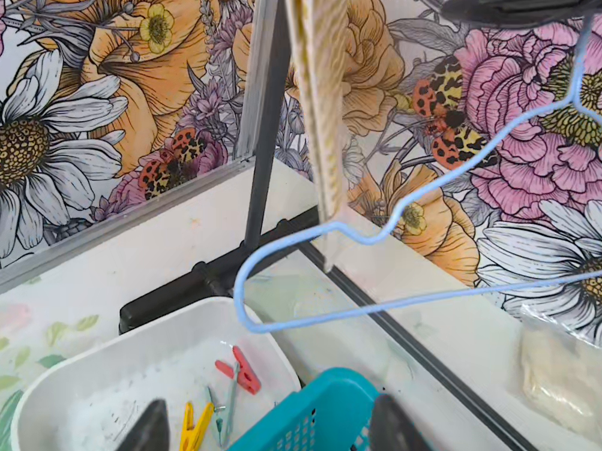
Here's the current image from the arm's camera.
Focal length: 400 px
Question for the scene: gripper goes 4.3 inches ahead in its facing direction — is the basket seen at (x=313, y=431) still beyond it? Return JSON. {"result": true}
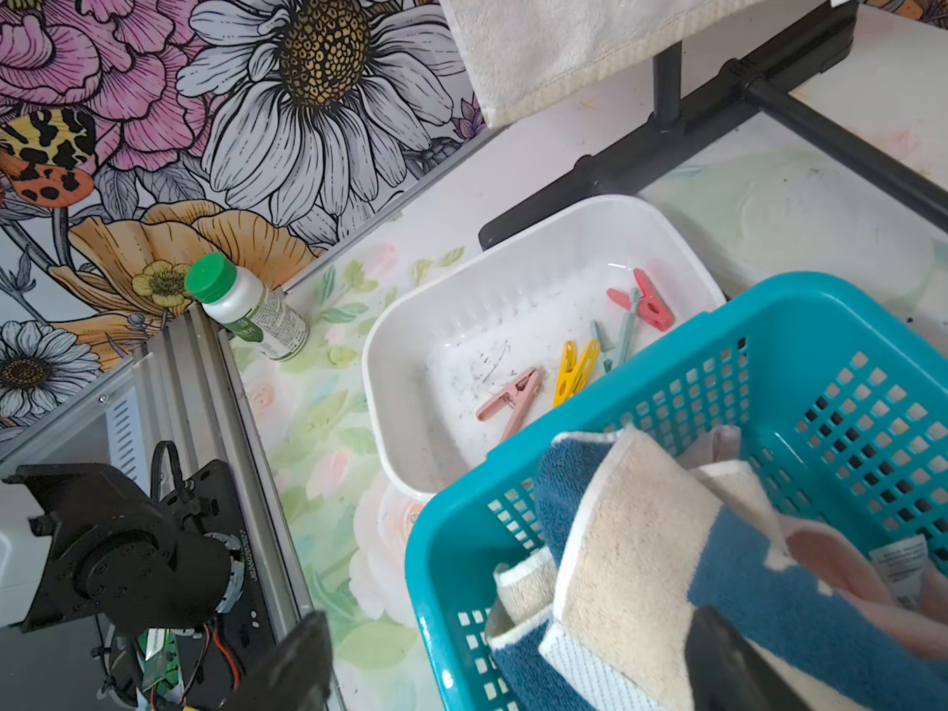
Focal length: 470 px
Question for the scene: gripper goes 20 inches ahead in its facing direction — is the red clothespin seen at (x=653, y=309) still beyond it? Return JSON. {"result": false}
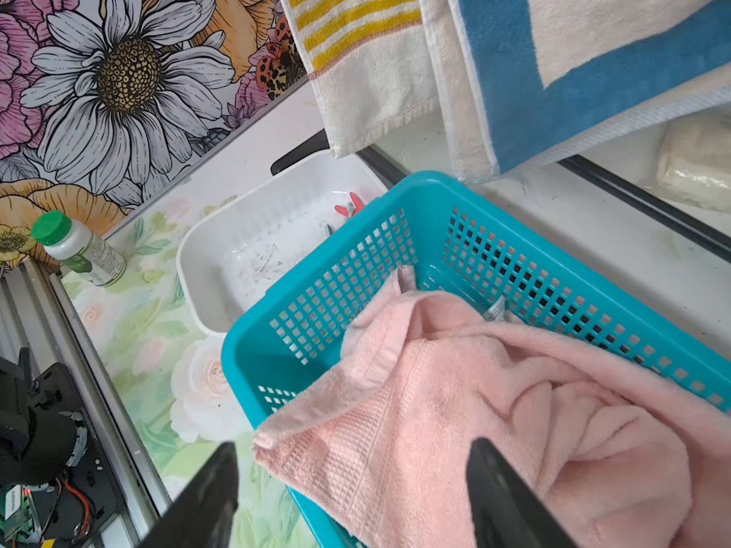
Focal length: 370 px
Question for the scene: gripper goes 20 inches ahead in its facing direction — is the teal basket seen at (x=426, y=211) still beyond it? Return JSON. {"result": false}
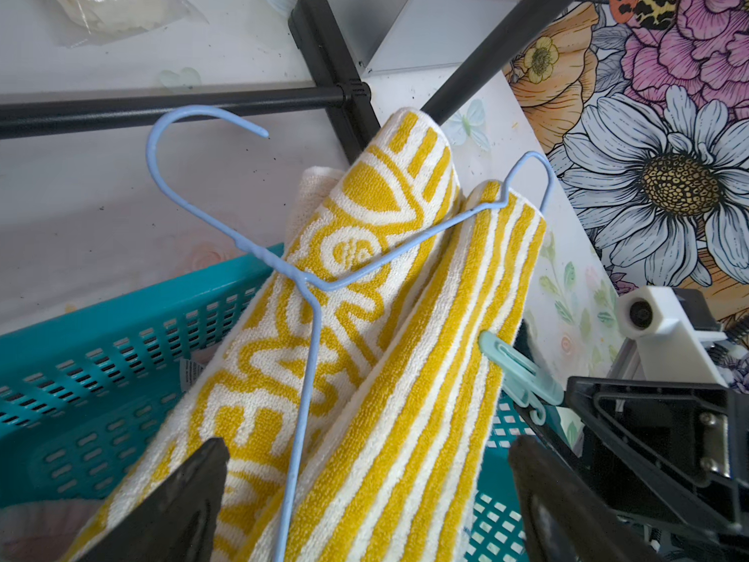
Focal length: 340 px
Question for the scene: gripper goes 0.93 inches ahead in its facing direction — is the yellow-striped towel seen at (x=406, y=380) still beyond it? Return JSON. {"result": true}
